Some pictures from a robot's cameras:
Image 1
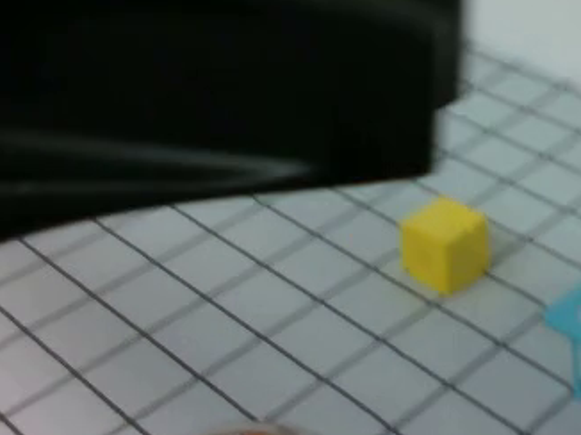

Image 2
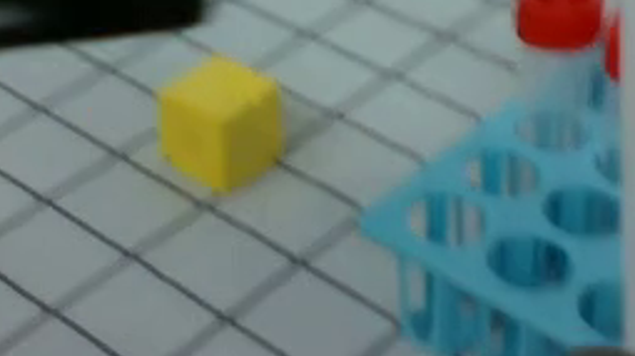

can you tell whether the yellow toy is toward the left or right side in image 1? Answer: right
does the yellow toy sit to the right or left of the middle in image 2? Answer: left
